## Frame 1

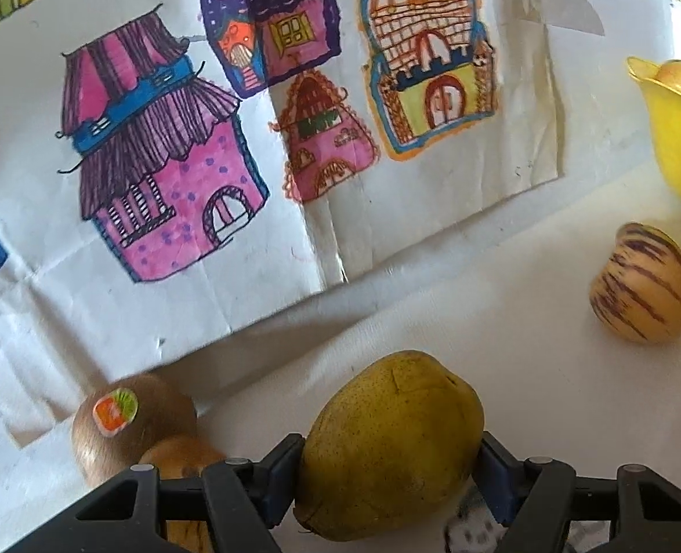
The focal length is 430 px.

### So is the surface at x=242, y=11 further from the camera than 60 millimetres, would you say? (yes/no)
Yes

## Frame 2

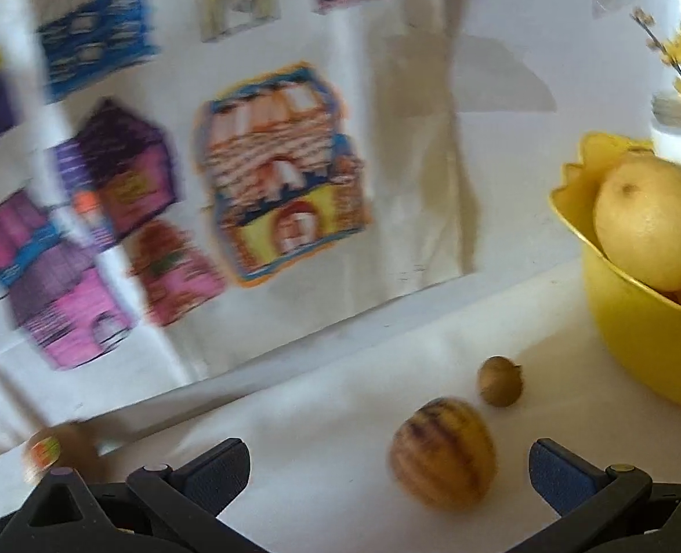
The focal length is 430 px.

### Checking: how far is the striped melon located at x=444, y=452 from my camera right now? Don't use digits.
One hundred sixty-four millimetres

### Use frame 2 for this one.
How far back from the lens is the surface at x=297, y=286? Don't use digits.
Two hundred forty-seven millimetres

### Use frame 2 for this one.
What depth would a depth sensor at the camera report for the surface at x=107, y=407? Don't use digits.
Two hundred forty-seven millimetres

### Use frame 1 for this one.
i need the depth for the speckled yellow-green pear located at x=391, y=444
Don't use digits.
One hundred three millimetres

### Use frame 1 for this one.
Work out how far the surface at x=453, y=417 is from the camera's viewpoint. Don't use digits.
One hundred eight millimetres

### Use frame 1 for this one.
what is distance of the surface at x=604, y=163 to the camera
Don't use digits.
Two hundred ninety-five millimetres

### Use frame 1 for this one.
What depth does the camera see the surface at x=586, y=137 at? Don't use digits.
Two hundred seventy-seven millimetres

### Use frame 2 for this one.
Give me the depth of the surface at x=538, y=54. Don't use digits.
Two hundred sixteen millimetres

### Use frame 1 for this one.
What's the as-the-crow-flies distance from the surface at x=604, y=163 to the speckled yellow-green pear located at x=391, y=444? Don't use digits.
Three hundred seven millimetres

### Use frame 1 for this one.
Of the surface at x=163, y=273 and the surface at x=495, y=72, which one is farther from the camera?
The surface at x=495, y=72

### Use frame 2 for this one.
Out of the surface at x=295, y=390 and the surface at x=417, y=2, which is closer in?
The surface at x=417, y=2

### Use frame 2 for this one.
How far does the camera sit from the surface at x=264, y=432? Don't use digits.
Two hundred fifty-two millimetres

